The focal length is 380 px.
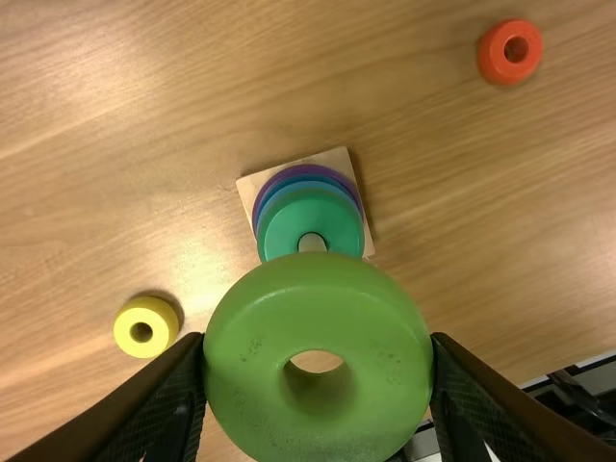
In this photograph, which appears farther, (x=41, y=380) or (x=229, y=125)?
(x=41, y=380)

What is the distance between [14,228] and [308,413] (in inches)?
12.06

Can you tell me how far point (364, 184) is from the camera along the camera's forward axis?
29.3cm

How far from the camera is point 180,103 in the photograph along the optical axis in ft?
0.90

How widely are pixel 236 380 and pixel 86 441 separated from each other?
3.6 cm

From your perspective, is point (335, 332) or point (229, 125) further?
point (229, 125)

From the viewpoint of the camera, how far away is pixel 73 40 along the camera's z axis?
0.860 ft

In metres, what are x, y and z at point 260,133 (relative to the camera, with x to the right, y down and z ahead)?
(-0.038, -0.072, 0.281)

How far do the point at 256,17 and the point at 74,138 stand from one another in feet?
0.52

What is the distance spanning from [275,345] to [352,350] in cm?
1.7

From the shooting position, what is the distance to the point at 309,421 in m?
0.09

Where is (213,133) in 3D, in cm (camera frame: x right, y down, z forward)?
(-7.3, -7.1, 28.0)

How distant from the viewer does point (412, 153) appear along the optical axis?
0.29 meters

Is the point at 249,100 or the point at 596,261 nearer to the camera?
the point at 249,100

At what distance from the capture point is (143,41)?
0.26 meters

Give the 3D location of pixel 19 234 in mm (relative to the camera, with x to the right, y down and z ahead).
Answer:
(-227, 4, 290)

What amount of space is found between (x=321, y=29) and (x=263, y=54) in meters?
0.05

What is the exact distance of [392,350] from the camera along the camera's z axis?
0.277 ft

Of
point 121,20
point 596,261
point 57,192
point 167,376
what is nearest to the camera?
point 167,376

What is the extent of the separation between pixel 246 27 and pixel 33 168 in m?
0.19

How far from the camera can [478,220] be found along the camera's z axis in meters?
0.30

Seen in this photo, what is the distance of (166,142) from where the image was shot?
0.28m

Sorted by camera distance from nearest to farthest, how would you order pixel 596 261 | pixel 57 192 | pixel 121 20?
pixel 121 20 → pixel 57 192 → pixel 596 261
